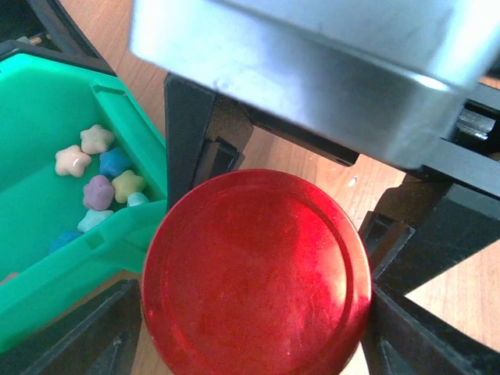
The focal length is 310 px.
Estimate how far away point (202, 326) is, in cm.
8.1
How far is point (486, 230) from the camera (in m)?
0.08
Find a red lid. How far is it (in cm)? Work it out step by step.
Position in the image: (255, 277)
Edge pixels: (143, 273), (368, 271)
Size in the image = √((368 - 143)² + (273 - 271)²) = 225 px
Actual size ≈ 6.2 cm
Depth = focal length × actual size / size in the image = 310 × 6.2 / 225 = 8.5 cm
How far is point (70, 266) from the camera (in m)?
0.13
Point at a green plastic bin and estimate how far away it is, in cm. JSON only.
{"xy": [51, 99], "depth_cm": 18.5}
